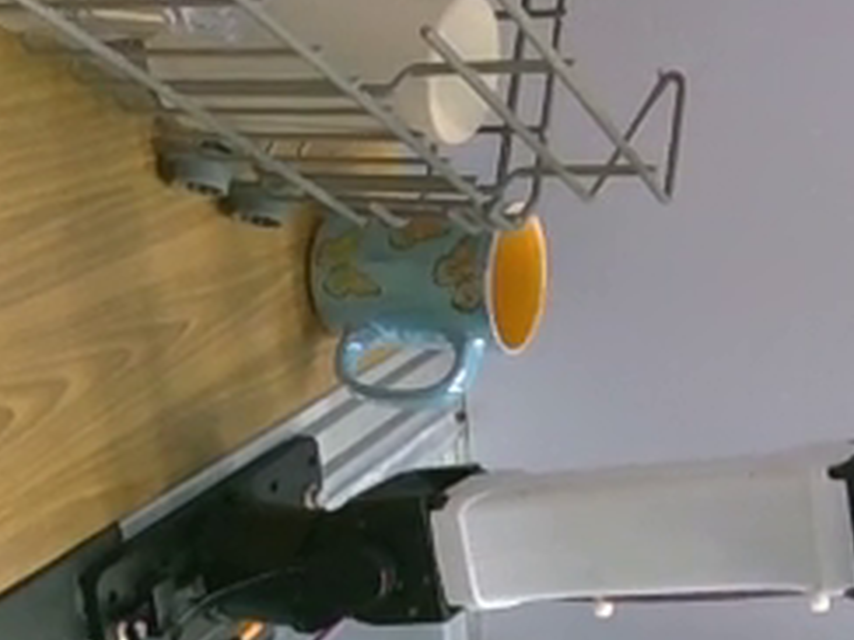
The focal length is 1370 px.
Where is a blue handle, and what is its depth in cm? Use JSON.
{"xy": [358, 340], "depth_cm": 78.6}
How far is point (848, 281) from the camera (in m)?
0.85
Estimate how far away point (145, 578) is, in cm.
65.5
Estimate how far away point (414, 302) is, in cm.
75.9
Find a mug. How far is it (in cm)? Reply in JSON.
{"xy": [421, 281], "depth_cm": 75.5}
